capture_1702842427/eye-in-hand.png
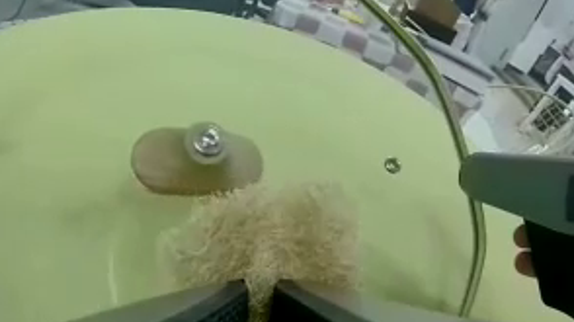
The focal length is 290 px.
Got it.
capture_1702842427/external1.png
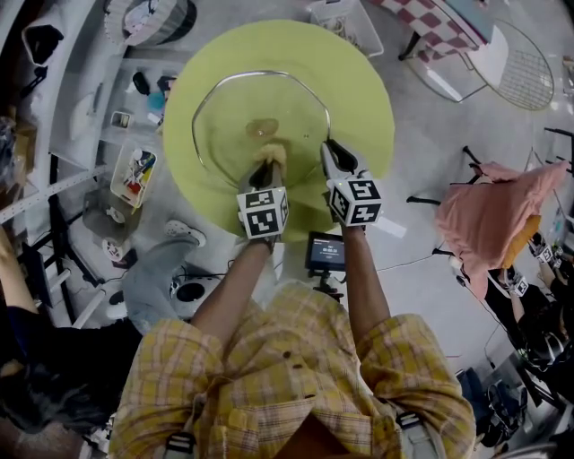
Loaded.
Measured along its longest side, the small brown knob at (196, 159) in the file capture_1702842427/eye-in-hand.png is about 0.07 meters.
